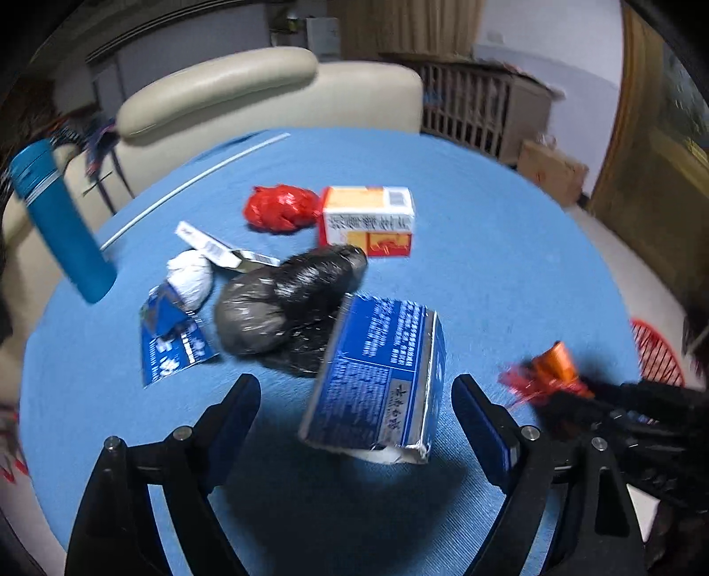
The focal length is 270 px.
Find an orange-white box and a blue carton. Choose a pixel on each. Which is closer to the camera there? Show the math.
Orange-white box: at (368, 222), depth ~ 22.2 cm
Blue carton: at (377, 377), depth ~ 11.5 cm
Depths: 11.5 < 22.2
Closer: blue carton
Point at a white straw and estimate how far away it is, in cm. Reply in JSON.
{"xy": [191, 182], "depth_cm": 43.2}
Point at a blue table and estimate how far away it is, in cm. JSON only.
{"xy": [488, 266], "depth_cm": 24.7}
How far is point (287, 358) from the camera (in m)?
0.17
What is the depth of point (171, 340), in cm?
18.7
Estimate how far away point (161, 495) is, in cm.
11.8
